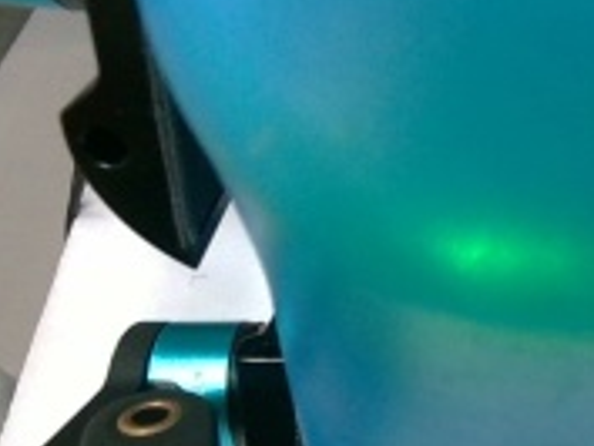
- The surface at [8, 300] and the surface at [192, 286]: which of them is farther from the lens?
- The surface at [8, 300].
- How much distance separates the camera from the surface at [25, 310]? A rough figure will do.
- Roughly 44 inches.
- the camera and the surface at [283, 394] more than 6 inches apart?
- No.
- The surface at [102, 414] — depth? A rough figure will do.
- Roughly 3 inches.
